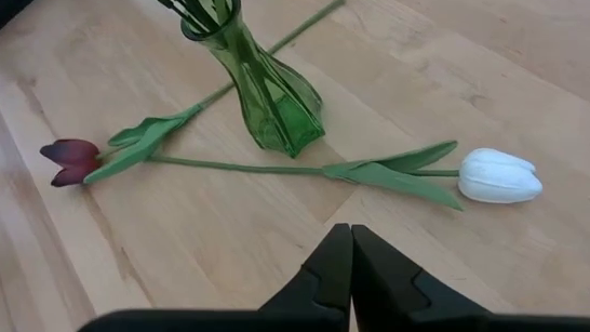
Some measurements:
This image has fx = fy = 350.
A grasp on the white tulip located at (499, 176) requires a jaw opening of about 1.2 inches.
The real-world distance between the dark red tulip located at (71, 160) and the white tulip located at (499, 176) is approximately 14.1 inches.
The z-distance from the camera to the white tulip located at (499, 176) is 8.3 inches.
